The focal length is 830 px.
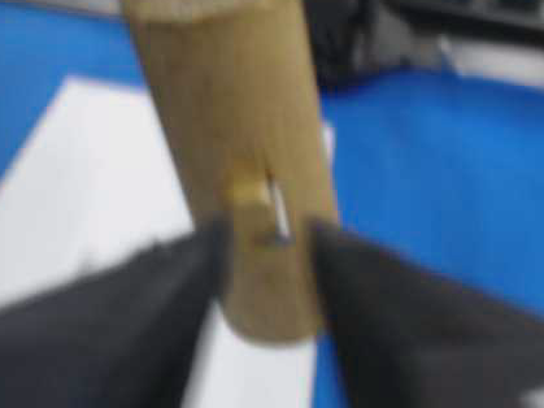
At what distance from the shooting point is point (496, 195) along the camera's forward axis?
667 millimetres

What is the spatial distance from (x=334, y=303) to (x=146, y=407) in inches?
1.44

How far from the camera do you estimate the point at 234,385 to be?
0.460 m

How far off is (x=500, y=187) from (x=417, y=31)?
26.9 cm

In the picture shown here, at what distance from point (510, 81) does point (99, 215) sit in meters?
0.444

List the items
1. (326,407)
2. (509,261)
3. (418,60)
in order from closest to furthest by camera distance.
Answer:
(326,407), (509,261), (418,60)

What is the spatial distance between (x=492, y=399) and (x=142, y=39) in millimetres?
133

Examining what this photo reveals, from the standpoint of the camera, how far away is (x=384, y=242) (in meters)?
0.596

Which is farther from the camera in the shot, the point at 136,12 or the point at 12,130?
the point at 12,130

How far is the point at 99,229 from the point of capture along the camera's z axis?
0.551 meters

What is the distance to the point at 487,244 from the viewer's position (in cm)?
61.4

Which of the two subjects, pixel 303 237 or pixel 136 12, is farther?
pixel 303 237

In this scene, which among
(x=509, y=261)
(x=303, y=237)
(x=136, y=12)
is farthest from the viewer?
(x=509, y=261)

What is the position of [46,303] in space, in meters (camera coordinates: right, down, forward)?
(-0.030, 0.013, 0.110)

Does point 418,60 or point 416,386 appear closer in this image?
point 416,386

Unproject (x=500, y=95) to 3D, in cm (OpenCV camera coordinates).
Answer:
(21.8, -10.3, 80.1)

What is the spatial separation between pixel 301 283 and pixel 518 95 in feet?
2.106

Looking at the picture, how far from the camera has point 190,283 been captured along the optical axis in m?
0.127

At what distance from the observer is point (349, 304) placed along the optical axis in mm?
121

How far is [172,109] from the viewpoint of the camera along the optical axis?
0.200m

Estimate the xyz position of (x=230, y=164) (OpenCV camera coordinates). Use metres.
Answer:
(-0.010, -0.009, 0.204)

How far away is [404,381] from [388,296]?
22 millimetres

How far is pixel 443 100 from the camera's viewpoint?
2.542 ft
